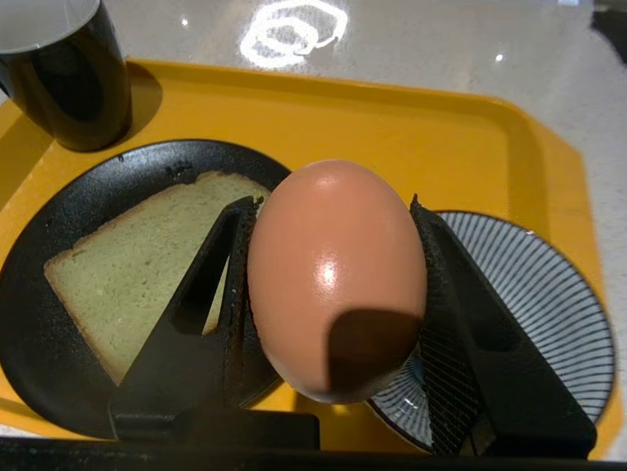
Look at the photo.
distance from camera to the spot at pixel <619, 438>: 20.6 cm
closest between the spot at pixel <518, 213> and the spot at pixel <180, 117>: the spot at pixel <518, 213>
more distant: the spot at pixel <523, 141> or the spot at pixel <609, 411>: the spot at pixel <523, 141>
